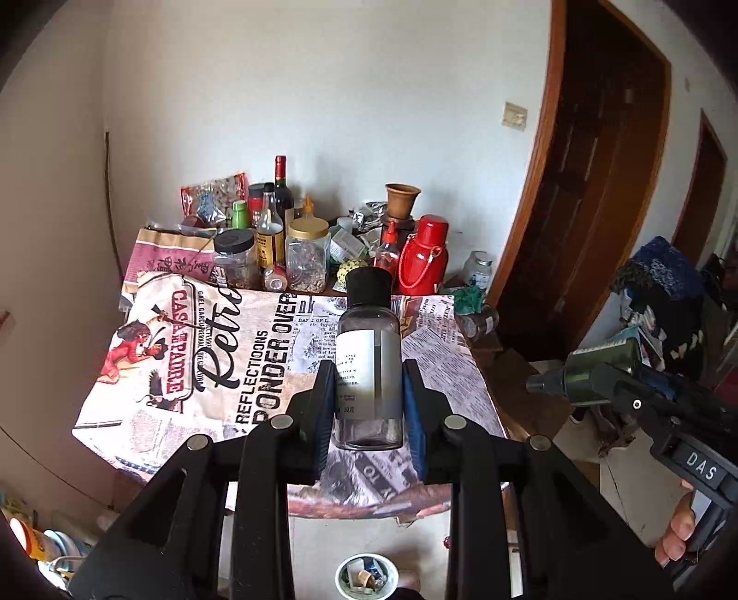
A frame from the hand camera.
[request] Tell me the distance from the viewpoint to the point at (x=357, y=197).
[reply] I'd estimate 83.0 cm.
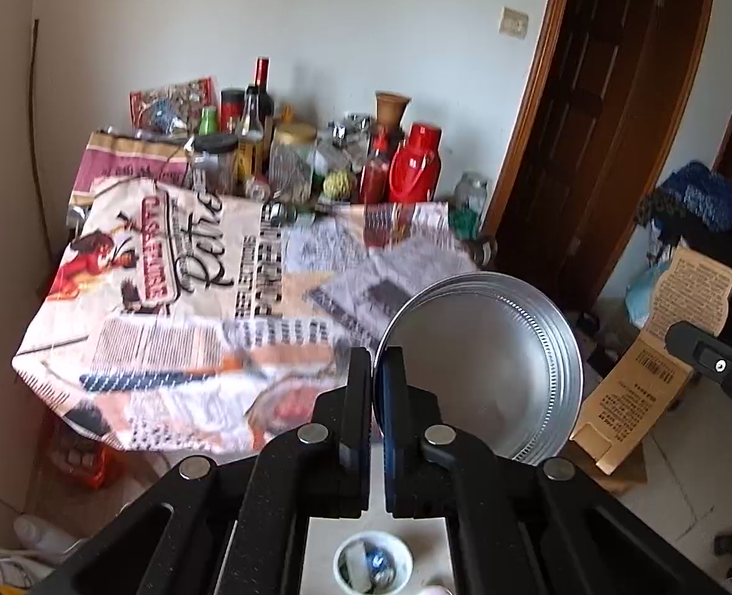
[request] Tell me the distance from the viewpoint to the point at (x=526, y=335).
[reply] I'd estimate 13.9 cm.
